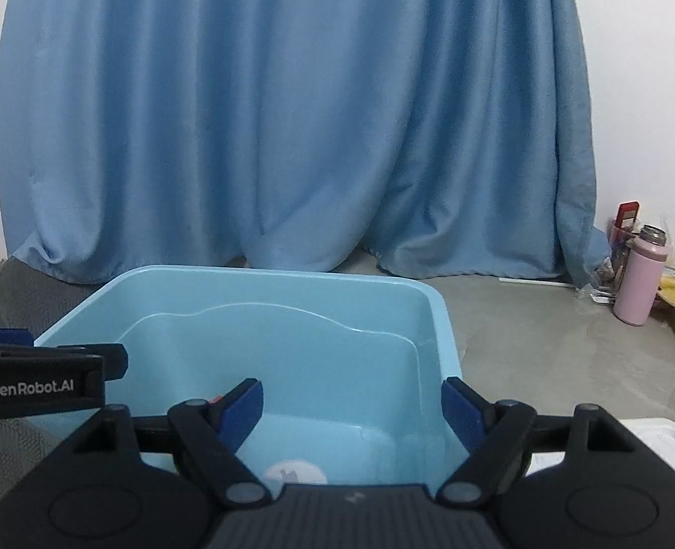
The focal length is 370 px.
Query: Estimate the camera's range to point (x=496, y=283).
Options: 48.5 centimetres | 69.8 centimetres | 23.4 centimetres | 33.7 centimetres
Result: 69.8 centimetres
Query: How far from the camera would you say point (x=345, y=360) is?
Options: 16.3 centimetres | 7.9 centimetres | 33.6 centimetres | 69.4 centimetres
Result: 33.6 centimetres
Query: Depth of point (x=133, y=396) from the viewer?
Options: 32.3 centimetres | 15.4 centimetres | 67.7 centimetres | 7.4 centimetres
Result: 32.3 centimetres
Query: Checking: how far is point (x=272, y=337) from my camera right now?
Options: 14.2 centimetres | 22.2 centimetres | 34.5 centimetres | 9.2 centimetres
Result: 34.5 centimetres
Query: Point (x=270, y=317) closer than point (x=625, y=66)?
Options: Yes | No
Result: Yes
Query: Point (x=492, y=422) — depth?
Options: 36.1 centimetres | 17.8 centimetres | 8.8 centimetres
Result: 8.8 centimetres
